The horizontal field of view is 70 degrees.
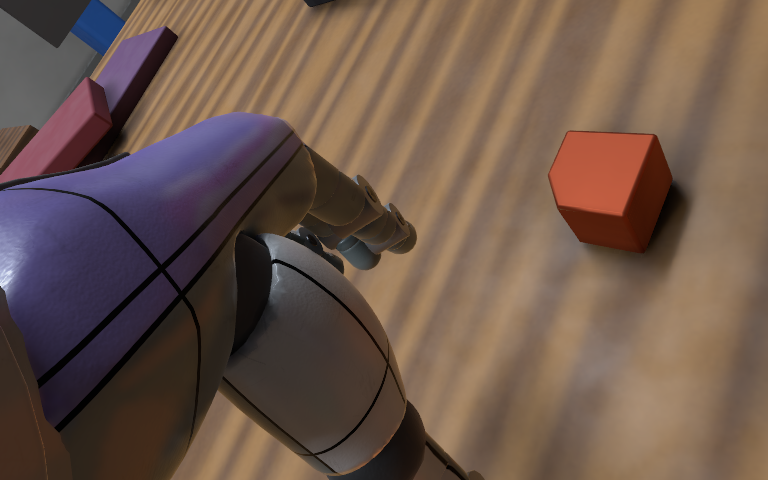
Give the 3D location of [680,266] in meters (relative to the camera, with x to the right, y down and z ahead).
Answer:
(0.135, 0.012, 0.249)

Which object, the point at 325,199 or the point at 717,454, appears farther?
the point at 717,454

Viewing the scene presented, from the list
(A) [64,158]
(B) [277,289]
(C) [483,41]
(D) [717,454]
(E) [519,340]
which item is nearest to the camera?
(B) [277,289]

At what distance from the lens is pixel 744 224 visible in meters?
0.24

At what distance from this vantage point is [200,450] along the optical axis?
1.229ft

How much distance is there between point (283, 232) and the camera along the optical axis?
119 mm

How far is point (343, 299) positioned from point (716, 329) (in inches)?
7.85

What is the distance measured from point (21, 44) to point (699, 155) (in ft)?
14.57

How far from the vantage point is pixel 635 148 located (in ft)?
0.81

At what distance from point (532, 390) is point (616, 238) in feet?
0.27

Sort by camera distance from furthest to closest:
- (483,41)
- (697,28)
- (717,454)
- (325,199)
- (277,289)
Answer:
(483,41)
(697,28)
(717,454)
(325,199)
(277,289)

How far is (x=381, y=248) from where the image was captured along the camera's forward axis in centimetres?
20.1

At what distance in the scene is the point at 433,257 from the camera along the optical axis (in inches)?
13.22

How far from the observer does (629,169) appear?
244mm

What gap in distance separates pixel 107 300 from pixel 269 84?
548 mm

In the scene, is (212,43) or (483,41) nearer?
(483,41)

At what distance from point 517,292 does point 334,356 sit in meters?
0.21

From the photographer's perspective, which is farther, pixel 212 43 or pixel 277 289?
pixel 212 43

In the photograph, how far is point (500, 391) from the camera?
0.27 meters

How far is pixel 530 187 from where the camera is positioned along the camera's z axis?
0.32 metres

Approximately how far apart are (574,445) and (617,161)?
0.420 feet

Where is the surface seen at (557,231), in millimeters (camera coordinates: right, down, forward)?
(93, -5, 294)

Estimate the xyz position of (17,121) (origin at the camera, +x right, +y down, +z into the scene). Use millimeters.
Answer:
(-2467, -798, 3685)
